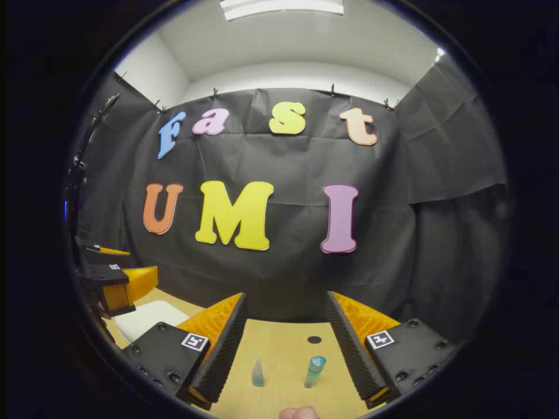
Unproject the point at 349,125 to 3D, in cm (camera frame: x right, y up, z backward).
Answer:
(35.9, 50.4, -86.6)

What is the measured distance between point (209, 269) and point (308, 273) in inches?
17.34

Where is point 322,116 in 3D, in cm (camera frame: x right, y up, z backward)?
(22.2, 56.4, -87.9)

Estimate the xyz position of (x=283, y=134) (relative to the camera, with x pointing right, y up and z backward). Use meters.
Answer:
(0.020, 0.421, -0.870)

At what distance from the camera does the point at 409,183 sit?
82.5cm

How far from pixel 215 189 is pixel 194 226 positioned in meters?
0.217

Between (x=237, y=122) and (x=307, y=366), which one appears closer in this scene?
(x=307, y=366)

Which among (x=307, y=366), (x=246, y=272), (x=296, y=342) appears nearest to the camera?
(x=307, y=366)

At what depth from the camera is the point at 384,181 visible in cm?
80.6

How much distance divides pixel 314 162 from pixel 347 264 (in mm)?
528

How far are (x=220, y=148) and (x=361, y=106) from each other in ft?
2.748

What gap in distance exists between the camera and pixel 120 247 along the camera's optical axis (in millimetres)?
885

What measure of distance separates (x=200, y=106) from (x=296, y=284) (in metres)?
1.258

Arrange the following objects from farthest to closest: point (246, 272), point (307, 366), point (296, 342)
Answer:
point (246, 272)
point (296, 342)
point (307, 366)

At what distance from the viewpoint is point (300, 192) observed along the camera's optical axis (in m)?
0.797

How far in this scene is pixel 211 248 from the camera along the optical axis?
793 mm

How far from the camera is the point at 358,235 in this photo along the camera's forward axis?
2.492 ft

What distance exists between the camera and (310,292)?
0.727 meters

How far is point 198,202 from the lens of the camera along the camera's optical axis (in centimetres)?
85.5

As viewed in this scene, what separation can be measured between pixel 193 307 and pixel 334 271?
0.708m

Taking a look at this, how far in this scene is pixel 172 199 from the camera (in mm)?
872

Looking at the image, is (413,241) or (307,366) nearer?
(307,366)
